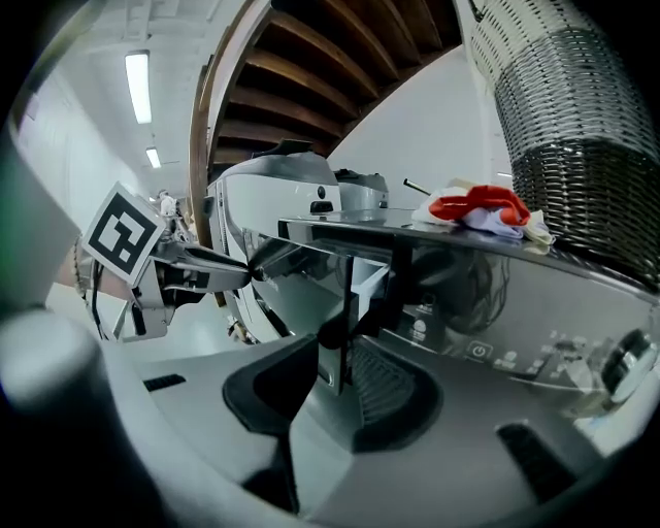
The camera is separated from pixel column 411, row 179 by 123.4 cm.
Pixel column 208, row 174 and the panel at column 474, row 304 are 169.5 cm apart.
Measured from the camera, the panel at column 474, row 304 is 8.5 cm away.
